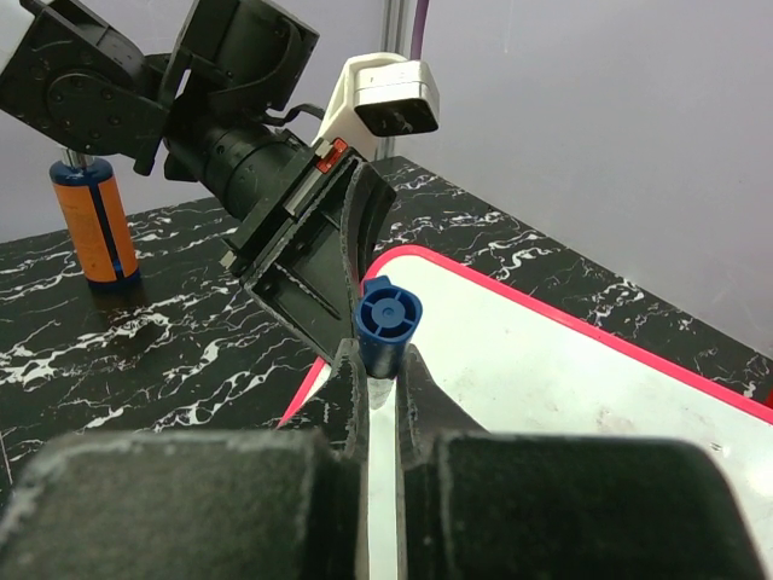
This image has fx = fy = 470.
<question>Now find how far the marker near (389, 318) is from the orange cylinder near (96, 222).</question>
<answer>~50.6 centimetres.</answer>
<question>Estimate depth: the orange cylinder.</question>
<answer>~48.3 centimetres.</answer>
<question>Along its longest axis, how long is the orange cylinder?</question>
<answer>~13.7 centimetres.</answer>
